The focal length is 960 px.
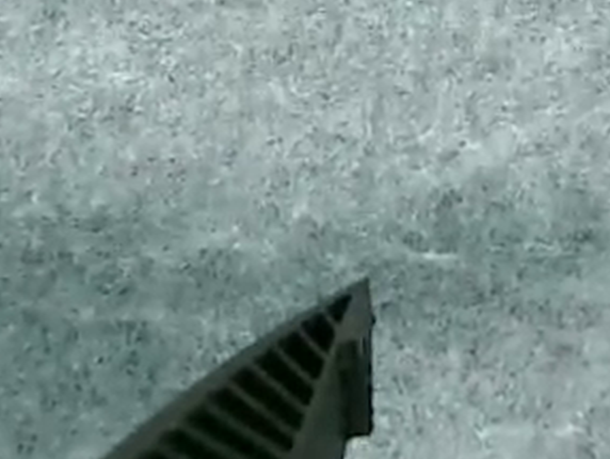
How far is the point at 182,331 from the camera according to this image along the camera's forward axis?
177 mm

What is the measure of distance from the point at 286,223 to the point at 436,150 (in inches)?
1.19

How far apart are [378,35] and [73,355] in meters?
0.080

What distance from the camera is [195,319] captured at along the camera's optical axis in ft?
0.581

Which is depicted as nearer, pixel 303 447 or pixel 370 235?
pixel 303 447

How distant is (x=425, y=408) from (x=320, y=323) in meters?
0.048

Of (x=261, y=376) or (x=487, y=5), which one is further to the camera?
(x=487, y=5)

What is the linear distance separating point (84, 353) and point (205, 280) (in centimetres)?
2.5

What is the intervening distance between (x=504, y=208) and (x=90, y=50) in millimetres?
84

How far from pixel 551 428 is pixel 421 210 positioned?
4.4 centimetres

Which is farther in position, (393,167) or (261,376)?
(393,167)

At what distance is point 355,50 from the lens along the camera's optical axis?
17.9 cm

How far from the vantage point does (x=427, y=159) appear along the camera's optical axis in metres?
0.174

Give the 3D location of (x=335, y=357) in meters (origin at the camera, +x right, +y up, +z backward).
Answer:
(0.004, -0.016, -0.121)

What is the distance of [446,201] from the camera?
0.566 feet

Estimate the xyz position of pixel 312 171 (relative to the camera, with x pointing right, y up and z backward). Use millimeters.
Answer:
(1, 11, -177)

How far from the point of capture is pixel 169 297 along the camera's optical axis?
0.585ft

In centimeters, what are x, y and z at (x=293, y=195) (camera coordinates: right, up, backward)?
(-0.2, 0.6, -17.7)

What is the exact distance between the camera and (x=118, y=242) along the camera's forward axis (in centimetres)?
18.1

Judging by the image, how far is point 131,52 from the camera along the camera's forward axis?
18.6cm

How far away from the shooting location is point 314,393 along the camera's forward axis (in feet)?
0.374
